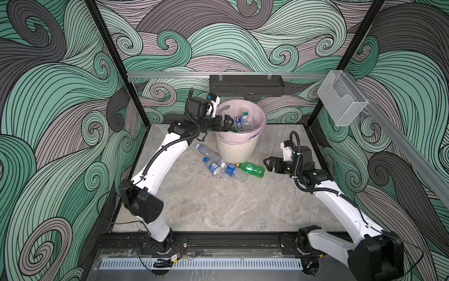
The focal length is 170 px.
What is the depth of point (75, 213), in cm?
66.1
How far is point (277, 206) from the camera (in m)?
0.865
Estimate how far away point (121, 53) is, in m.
0.888
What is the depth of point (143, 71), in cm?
96.6
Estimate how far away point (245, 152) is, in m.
0.922
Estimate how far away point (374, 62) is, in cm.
75.1
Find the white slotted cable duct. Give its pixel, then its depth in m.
(206, 263), 0.711 m
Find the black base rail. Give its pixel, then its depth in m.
(201, 244), 0.761 m
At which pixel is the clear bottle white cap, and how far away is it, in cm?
(207, 152), 102.5 cm
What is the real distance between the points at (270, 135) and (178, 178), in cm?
66.8
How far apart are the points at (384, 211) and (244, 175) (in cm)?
59.8
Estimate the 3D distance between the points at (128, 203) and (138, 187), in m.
0.067
